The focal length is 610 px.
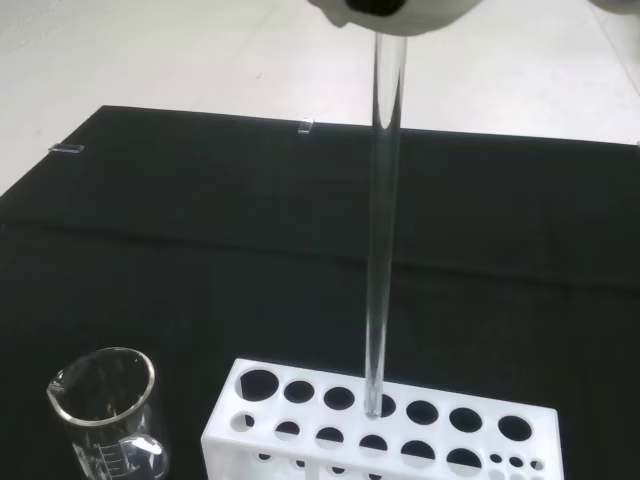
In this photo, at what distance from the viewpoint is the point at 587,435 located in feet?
1.638

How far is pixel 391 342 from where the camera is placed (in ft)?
1.909

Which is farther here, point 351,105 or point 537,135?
point 351,105

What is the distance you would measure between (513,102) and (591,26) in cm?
46.2

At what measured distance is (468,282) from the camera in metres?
0.651

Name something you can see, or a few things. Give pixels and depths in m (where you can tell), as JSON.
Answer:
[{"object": "rod", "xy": [385, 200]}, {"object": "rack", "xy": [380, 424], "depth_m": 0.412}, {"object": "beaker", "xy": [108, 416]}]

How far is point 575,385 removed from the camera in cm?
54.0

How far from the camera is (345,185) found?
80.7 centimetres

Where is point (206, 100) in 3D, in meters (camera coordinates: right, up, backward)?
(-0.198, 0.239, -1.041)

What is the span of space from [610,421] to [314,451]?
269mm

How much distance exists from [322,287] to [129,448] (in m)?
0.274

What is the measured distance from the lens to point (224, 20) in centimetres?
138.0

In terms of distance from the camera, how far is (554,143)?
0.899m

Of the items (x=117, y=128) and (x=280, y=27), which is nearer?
(x=117, y=128)

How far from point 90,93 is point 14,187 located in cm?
31.7

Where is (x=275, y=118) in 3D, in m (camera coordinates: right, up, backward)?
(-0.076, 0.196, -0.977)

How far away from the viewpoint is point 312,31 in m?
1.318

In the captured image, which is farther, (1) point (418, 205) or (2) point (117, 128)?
(2) point (117, 128)
